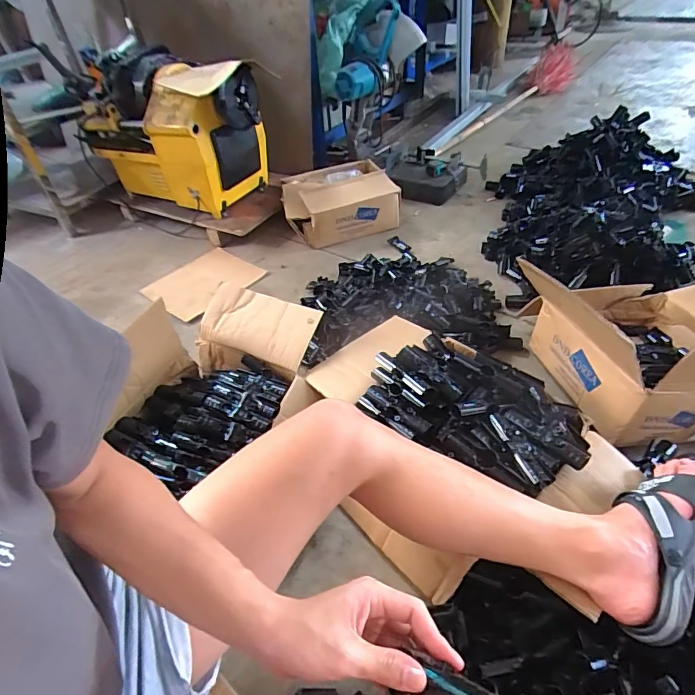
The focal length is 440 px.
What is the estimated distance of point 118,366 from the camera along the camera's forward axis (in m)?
0.38

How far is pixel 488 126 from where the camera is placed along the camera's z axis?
7.024ft

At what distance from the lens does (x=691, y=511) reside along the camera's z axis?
21.79 inches

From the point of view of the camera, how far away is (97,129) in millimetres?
1504

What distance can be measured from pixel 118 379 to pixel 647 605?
63.2 cm

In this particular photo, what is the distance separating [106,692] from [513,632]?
1.576ft

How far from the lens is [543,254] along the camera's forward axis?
3.904 ft

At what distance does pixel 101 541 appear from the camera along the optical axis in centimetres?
38.0

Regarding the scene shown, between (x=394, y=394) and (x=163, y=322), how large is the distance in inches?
18.06

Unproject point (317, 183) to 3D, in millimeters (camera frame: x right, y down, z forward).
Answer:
(-104, -573, 1523)

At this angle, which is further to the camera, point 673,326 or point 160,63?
point 160,63

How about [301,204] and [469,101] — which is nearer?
[301,204]

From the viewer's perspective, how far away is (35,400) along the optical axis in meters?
0.28

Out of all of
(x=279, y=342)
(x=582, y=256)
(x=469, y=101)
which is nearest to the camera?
(x=279, y=342)

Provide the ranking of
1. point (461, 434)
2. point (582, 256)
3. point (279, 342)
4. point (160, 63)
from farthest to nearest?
1. point (160, 63)
2. point (582, 256)
3. point (279, 342)
4. point (461, 434)

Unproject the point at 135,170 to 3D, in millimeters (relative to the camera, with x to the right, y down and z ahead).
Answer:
(-757, -633, 1561)

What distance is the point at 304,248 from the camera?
1484 millimetres

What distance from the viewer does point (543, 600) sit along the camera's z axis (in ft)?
1.89

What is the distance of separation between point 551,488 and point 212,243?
4.341 feet

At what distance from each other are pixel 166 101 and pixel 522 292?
120.1 cm

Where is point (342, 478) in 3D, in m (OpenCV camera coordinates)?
(-0.006, 0.162, 0.540)

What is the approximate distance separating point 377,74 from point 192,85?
693 millimetres

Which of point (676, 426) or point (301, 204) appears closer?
point (676, 426)
